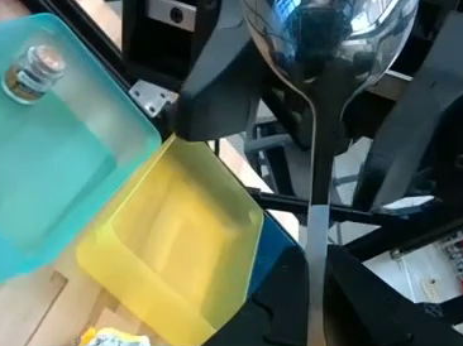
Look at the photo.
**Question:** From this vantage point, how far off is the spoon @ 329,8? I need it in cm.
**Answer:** Approximately 8.9 cm.

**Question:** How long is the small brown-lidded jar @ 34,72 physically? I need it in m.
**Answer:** Approximately 0.067 m.

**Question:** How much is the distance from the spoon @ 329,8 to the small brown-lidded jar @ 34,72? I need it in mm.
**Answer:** Approximately 416 mm.

